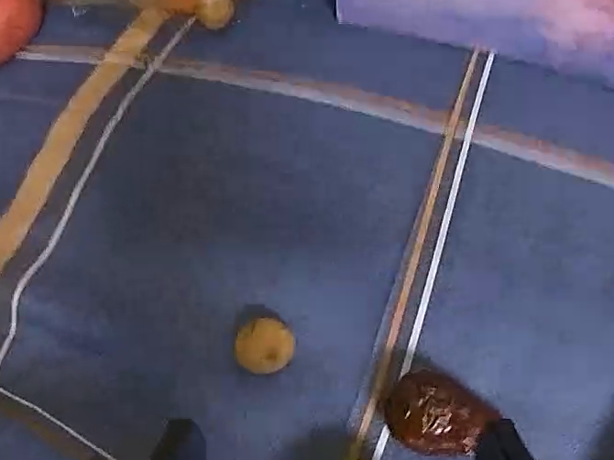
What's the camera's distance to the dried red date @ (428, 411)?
21.5 centimeters.
